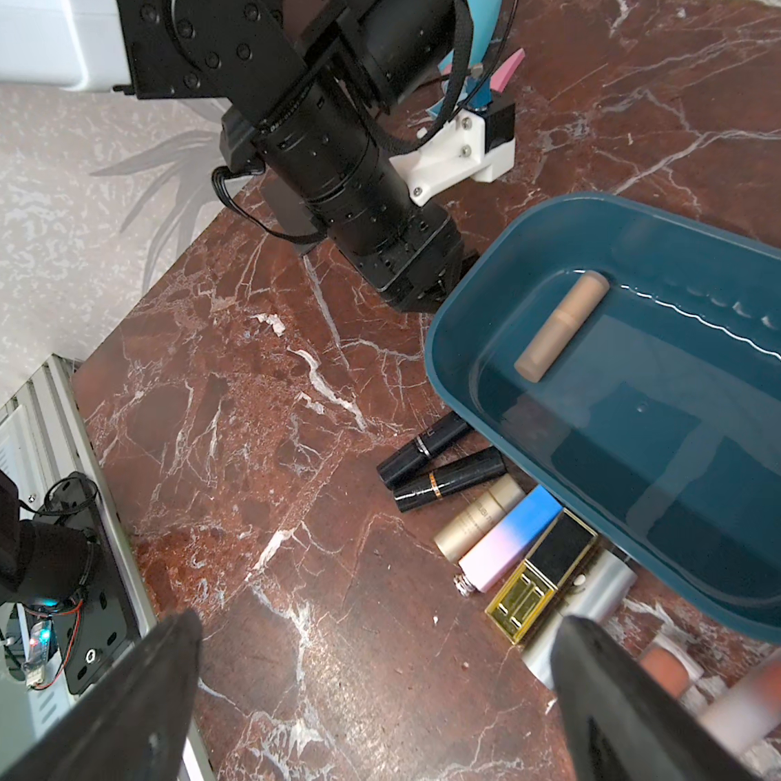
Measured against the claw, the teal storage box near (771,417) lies right.
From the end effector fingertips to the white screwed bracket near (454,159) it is 29.7 cm.
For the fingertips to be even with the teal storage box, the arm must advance 16.6 cm.
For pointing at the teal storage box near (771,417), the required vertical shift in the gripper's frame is down.
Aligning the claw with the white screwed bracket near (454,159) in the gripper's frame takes 5.4 cm to the right and 6.6 cm up.
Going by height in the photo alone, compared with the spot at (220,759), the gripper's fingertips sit higher.
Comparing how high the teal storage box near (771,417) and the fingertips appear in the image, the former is higher.
